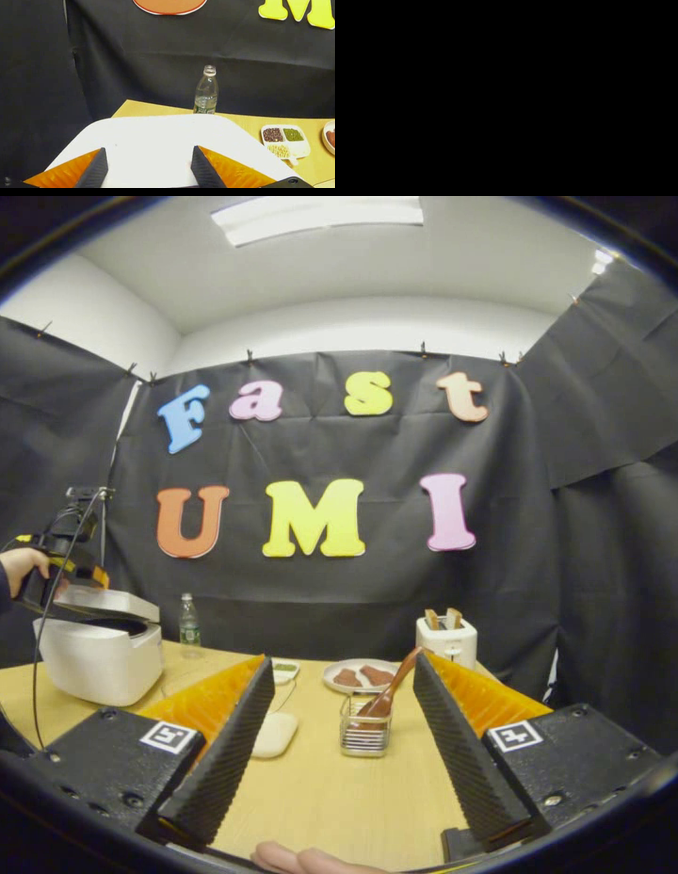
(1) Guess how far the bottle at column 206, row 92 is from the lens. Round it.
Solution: Roughly 0.47 m
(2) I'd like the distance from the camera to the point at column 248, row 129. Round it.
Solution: Roughly 0.51 m
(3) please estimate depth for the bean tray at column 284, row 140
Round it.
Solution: Roughly 0.43 m
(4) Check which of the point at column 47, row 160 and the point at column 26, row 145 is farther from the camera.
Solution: The point at column 47, row 160
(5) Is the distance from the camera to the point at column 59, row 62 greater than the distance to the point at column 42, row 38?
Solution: Yes
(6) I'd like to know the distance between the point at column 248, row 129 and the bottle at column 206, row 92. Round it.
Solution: Roughly 0.20 m
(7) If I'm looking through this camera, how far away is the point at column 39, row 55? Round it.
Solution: Roughly 0.52 m
